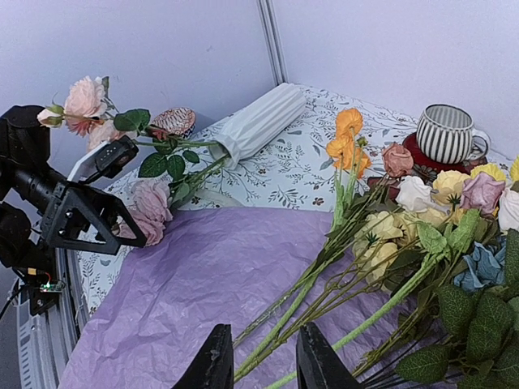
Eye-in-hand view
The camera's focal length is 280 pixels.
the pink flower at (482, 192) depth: 209 mm
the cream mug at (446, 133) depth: 339 mm
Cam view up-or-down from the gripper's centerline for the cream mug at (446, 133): up
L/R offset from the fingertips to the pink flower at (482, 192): right 215 mm
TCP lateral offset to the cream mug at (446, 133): right 275 mm
